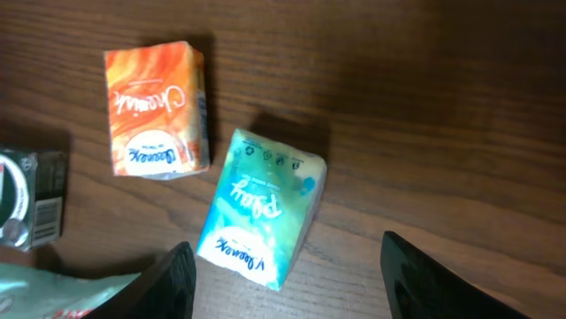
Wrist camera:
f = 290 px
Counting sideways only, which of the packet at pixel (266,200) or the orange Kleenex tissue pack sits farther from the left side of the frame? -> the packet
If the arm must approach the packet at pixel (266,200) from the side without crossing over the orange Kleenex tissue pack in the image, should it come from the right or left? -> right
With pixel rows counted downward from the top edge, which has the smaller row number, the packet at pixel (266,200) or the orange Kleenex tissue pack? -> the orange Kleenex tissue pack
